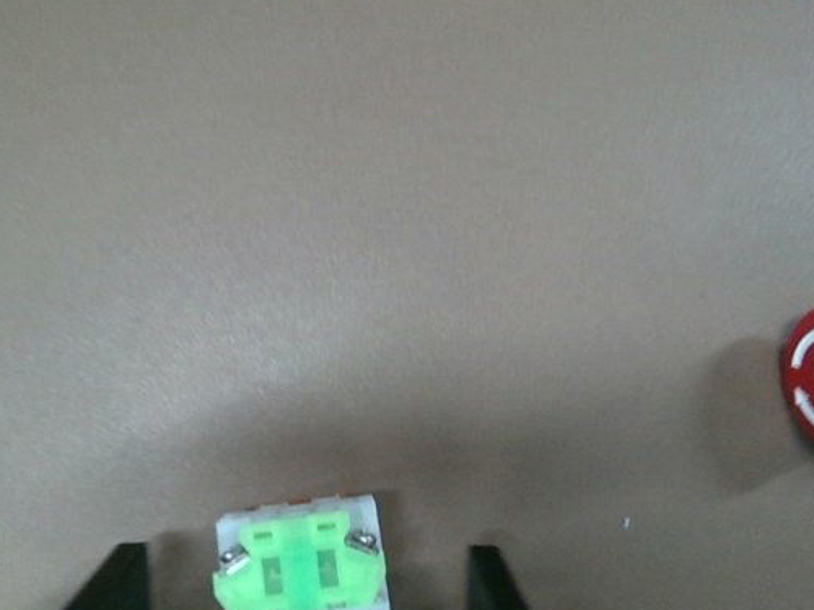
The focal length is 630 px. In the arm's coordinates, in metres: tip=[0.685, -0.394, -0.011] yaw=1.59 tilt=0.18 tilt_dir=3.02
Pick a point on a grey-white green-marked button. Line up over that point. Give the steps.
Grey-white green-marked button: at (301, 592)
Spot straight below the gripper: (309, 567)
Error right in the picture ≈ 0.000 m
Error up in the picture ≈ 0.002 m
Picture right, in the arm's axes = (cos(yaw), sin(yaw)) = (cos(1.59), sin(1.59)) = (-0.019, 1.000)
Picture up, in the arm's axes = (-sin(yaw), cos(yaw)) = (-1.000, -0.019)
Move = error right × picture right + error up × picture up = 0.000 × (-0.019, 1.000) + 0.002 × (-1.000, -0.019) = (-0.002, 0.000) m
Goal = tip + move = (0.685, -0.394) + (-0.002, 0.000) = (0.683, -0.394) m
Length of the move = √((-0.002)² + 0.000²) = 0.002 m
Lined up before the move (within 0.02 m)? 0.002 < 0.02, so yes
